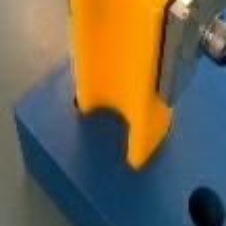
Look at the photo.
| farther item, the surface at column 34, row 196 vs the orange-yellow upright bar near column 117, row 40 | the surface at column 34, row 196 |
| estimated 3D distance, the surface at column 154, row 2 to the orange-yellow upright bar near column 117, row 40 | 0.042m |
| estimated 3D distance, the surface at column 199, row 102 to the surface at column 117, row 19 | 0.075m |
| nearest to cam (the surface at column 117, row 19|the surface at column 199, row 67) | the surface at column 117, row 19 |
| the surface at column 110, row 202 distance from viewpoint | 0.163m |
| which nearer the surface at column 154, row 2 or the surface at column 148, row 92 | the surface at column 154, row 2 |
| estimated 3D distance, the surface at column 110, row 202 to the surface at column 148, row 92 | 0.051m |
